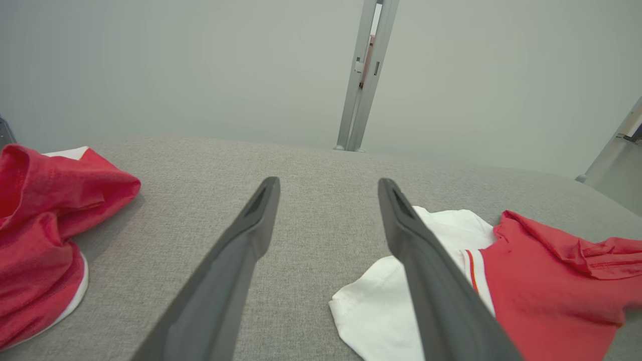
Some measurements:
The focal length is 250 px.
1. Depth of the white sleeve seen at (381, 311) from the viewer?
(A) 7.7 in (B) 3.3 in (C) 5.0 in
A
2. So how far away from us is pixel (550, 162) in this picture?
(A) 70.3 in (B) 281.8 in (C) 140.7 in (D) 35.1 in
D
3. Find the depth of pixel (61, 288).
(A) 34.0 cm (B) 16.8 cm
B
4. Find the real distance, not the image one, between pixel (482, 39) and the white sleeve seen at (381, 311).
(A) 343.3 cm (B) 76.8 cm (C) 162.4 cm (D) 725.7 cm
B
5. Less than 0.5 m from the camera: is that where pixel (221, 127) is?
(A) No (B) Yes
A
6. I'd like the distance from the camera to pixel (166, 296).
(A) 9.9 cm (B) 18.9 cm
B
